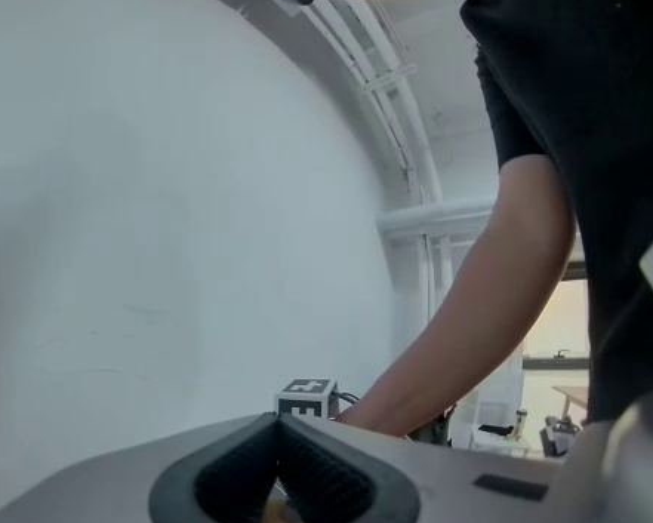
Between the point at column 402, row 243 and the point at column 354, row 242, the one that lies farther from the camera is the point at column 402, row 243.
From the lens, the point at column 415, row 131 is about 1.89 meters away.
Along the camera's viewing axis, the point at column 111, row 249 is 0.37 meters out.
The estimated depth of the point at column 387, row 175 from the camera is 2.46 meters.
